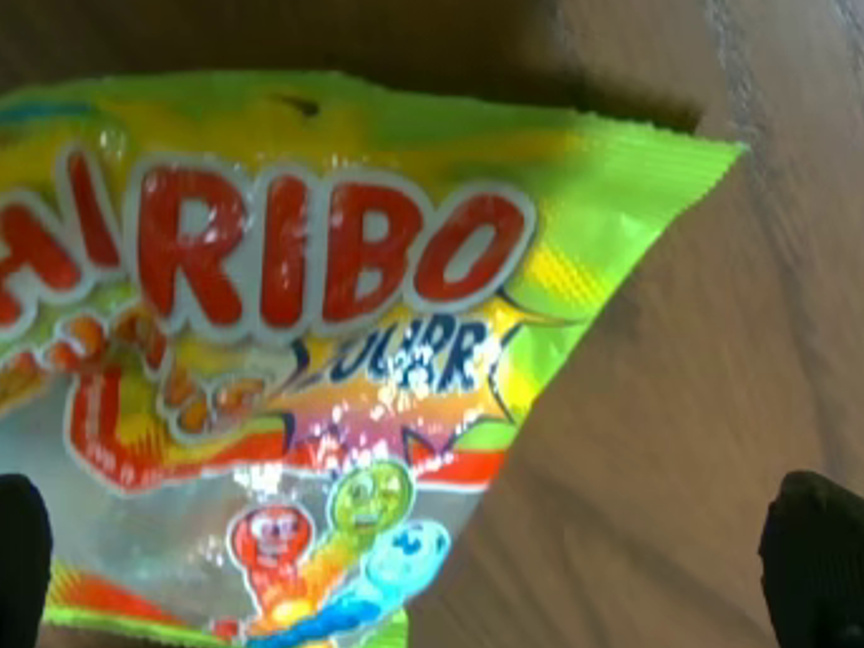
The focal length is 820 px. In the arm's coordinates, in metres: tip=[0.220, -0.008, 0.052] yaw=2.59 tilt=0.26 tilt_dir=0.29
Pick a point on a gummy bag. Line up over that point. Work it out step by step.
Gummy bag: pixel (260, 276)
Going straight down, the gripper lands at: (450, 277)
Offset right in the picture ≈ -0.028 m
Offset up in the picture ≈ 0.007 m
Picture right, in the arm's axes = (cos(yaw), sin(yaw)) = (cos(2.59), sin(2.59)) = (-0.852, 0.524)
Picture up, in the arm's axes = (-sin(yaw), cos(yaw)) = (-0.524, -0.852)
Move = offset right * picture right + offset up * picture up = -0.028 * (-0.852, 0.524) + 0.007 * (-0.524, -0.852) = (0.020, -0.021) m
Goal = tip + move = (0.220, -0.008) + (0.020, -0.021) = (0.240, -0.029) m
Distance to move = sqrt(0.020^2 + (-0.021)^2) = 0.029 m
Lined up before the move (within 0.02 m)? 0.029 >= 0.02, so no
